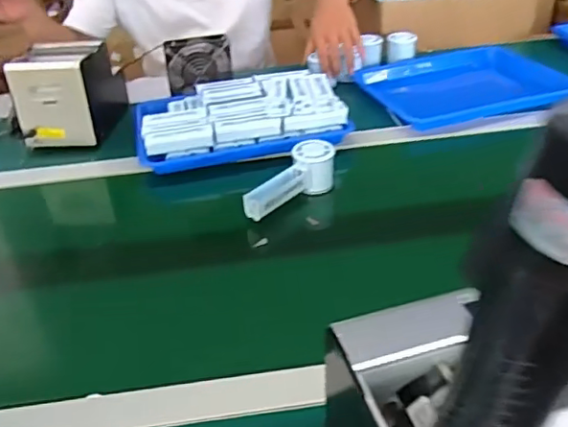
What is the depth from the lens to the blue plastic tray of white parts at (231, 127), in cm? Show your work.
Edge pixels: (135, 140), (343, 102)
True size across the line of sight ≈ 34.5 cm
Apparent size = √((343 − 135)² + (140 − 102)²) = 211 px
Focal length ≈ 570 px
Depth = focal length × true size / apparent size = 570 × 34.5 / 211 = 93.2 cm
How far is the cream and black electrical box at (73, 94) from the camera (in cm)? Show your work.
Edge pixels: (10, 94), (127, 94)
True size across the line of sight ≈ 19.7 cm
Apparent size = 127 − 10 = 117 px
Depth = focal length × true size / apparent size = 570 × 19.7 / 117 = 96.0 cm
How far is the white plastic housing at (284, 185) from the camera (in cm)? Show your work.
Edge pixels: (242, 198), (334, 159)
True size across the line of sight ≈ 13.3 cm
Apparent size = √((334 − 242)² + (198 − 159)²) = 100 px
Depth = focal length × true size / apparent size = 570 × 13.3 / 100 = 75.8 cm
